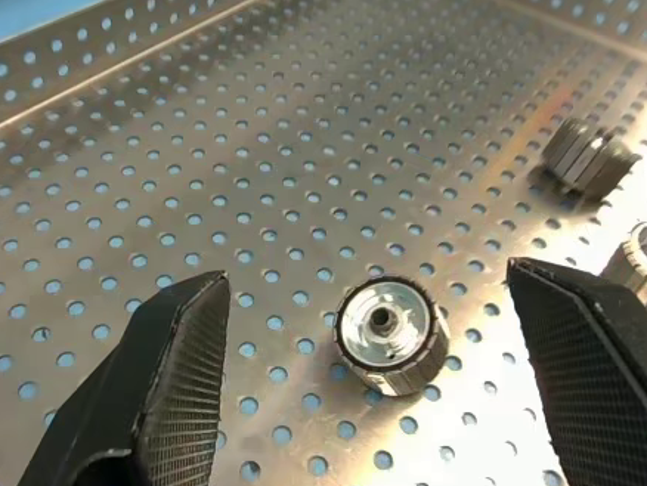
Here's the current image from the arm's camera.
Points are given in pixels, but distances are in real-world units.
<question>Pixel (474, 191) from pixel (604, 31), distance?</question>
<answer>192 mm</answer>
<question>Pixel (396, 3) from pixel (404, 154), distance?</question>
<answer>165 mm</answer>
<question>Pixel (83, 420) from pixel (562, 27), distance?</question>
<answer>410 mm</answer>
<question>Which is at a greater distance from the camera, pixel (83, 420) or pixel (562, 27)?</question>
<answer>pixel (562, 27)</answer>
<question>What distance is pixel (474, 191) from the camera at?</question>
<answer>278 mm</answer>
